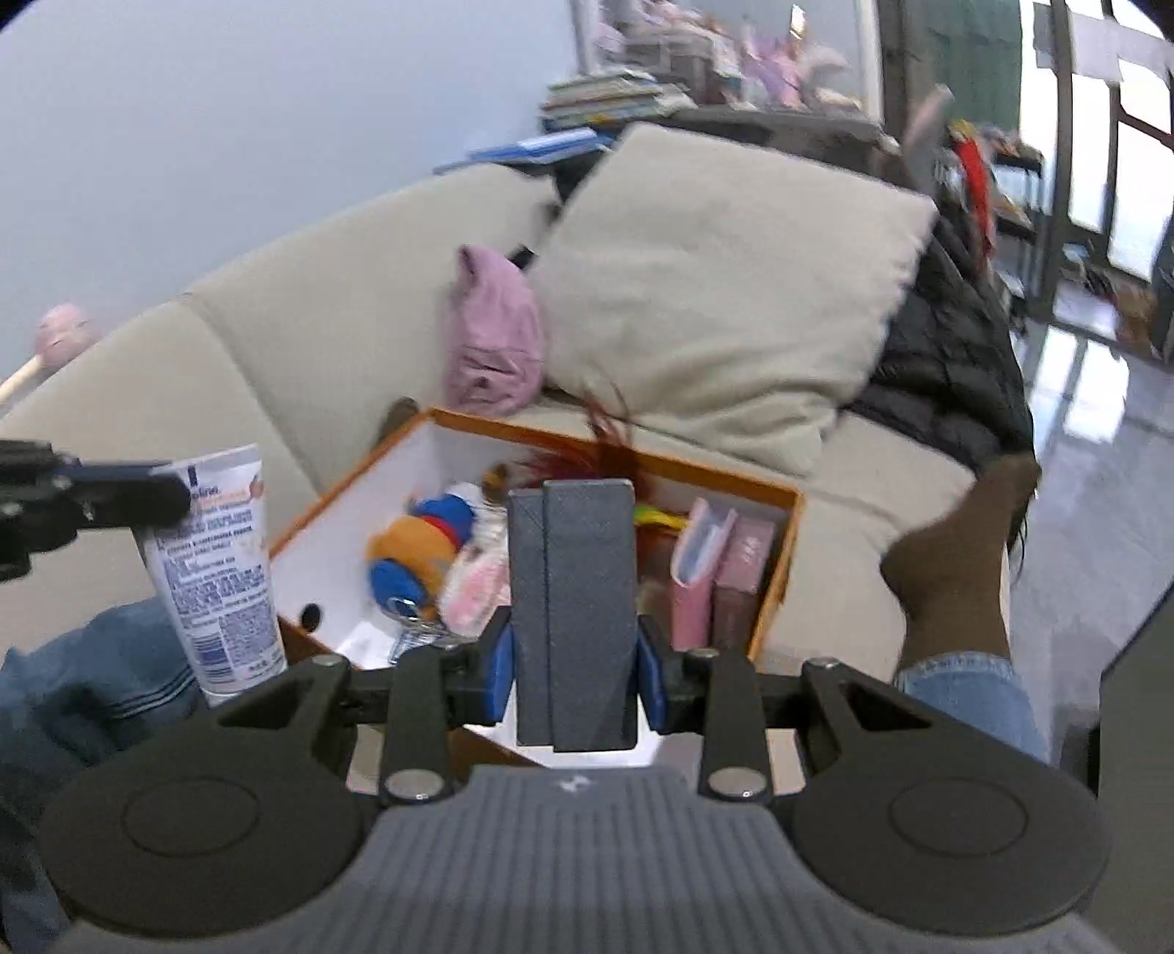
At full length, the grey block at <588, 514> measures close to six centimetres.
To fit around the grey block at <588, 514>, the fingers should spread two centimetres.
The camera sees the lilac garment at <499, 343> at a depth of fifty-nine centimetres.
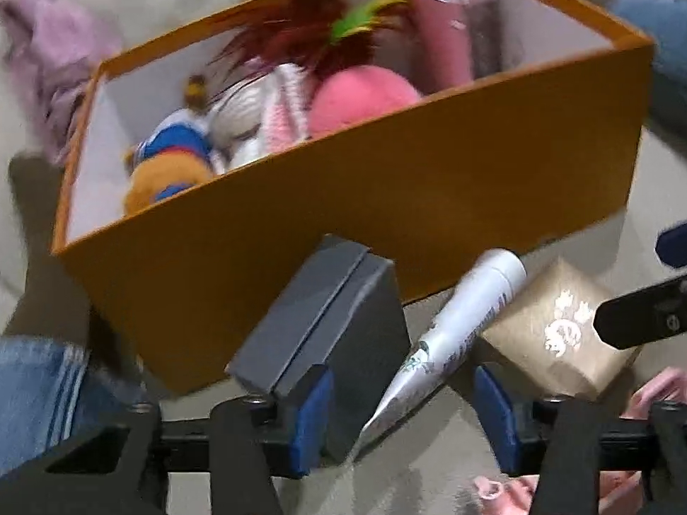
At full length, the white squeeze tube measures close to twelve centimetres.
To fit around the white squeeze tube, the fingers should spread two centimetres.
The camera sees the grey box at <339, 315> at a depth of twenty centimetres.
